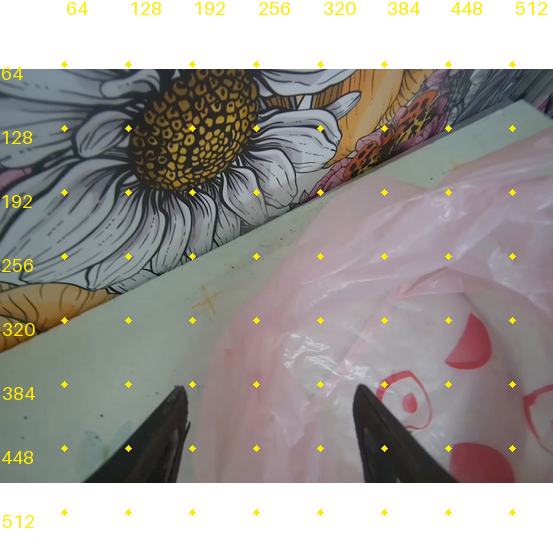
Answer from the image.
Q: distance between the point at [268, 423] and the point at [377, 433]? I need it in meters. 0.164
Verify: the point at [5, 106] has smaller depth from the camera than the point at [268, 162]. Yes
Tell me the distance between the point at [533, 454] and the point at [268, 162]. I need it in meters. 0.338
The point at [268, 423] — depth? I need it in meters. 0.214
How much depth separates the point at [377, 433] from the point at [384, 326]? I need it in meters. 0.172
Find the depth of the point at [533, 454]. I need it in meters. 0.210
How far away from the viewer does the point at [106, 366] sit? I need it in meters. 0.227
